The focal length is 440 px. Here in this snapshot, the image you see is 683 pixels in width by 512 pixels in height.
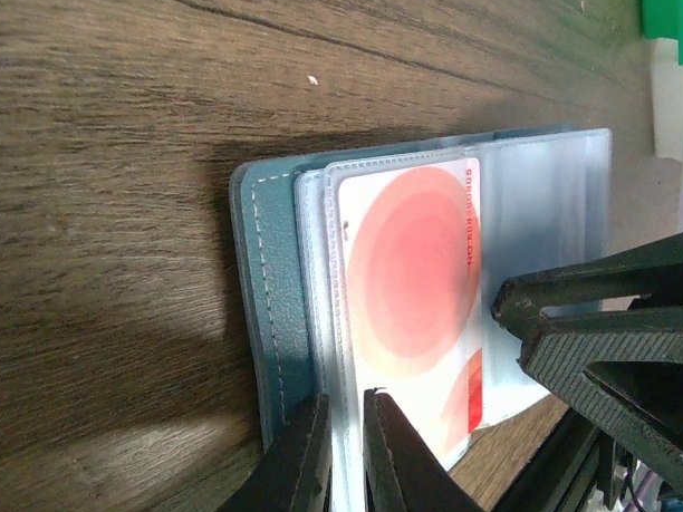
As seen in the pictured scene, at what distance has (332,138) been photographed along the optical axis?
0.10 metres

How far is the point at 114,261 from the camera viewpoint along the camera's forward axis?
0.225 feet

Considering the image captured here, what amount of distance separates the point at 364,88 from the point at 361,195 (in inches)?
1.28

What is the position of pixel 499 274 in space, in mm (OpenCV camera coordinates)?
(50, 6, 137)

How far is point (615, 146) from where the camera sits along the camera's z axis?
0.29 meters

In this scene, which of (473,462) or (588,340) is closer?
(588,340)

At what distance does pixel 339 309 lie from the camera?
91mm

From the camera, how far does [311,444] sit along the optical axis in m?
0.07

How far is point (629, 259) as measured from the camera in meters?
0.14

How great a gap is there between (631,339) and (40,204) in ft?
0.41

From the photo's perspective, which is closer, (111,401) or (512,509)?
(111,401)

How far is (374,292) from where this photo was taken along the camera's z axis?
9.8 cm

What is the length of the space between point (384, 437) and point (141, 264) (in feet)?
0.16

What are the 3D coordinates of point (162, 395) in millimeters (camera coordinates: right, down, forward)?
(-31, 24, 76)

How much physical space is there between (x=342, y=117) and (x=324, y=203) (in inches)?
1.10

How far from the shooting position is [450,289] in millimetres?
119

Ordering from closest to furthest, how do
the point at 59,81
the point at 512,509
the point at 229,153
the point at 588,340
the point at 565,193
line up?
the point at 59,81 → the point at 229,153 → the point at 588,340 → the point at 565,193 → the point at 512,509

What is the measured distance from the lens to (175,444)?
79 millimetres

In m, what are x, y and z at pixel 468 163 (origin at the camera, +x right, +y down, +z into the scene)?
(0.034, -0.025, 0.117)

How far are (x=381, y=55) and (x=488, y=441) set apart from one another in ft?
0.51

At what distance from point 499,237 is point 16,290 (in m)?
0.12

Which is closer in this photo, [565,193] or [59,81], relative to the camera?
[59,81]

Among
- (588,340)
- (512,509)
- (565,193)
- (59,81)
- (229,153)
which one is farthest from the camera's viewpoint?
(512,509)
